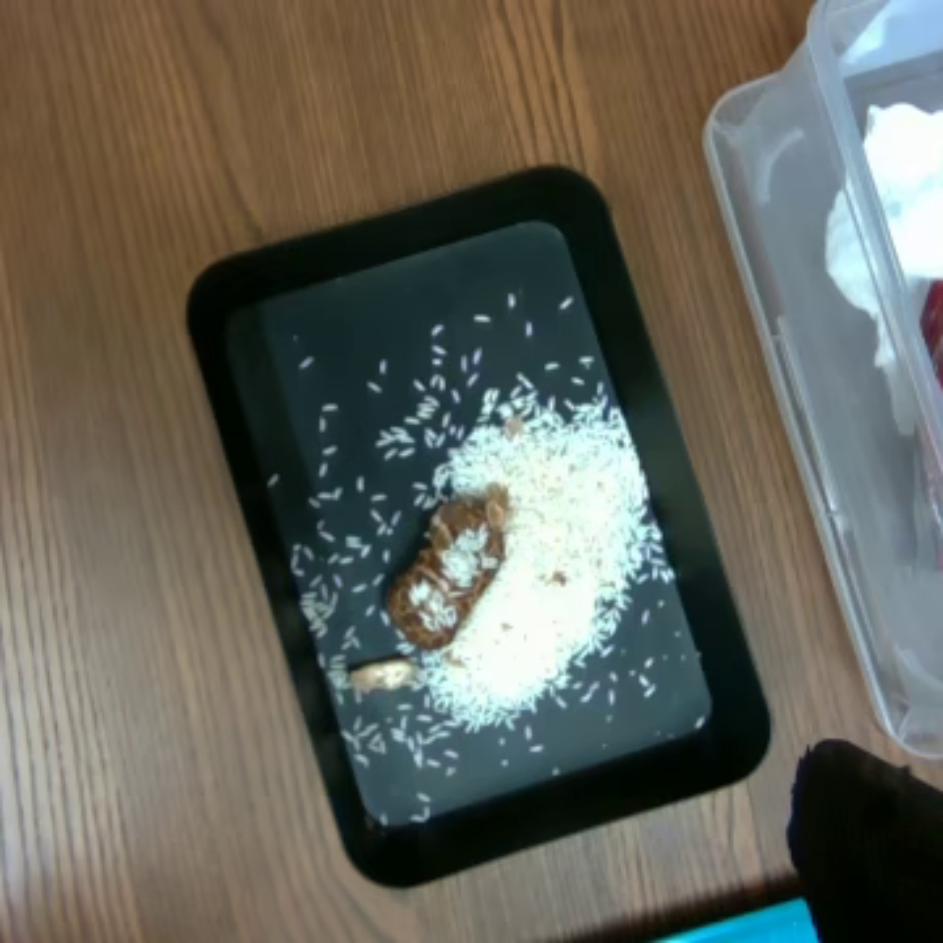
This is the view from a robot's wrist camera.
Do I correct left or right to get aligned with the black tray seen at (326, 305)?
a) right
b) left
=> b) left
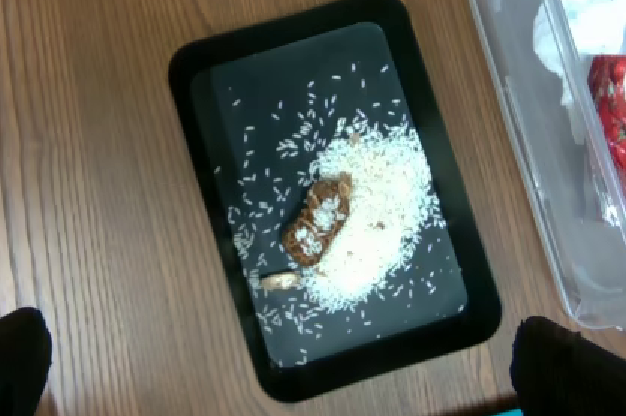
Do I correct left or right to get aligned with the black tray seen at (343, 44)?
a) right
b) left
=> a) right
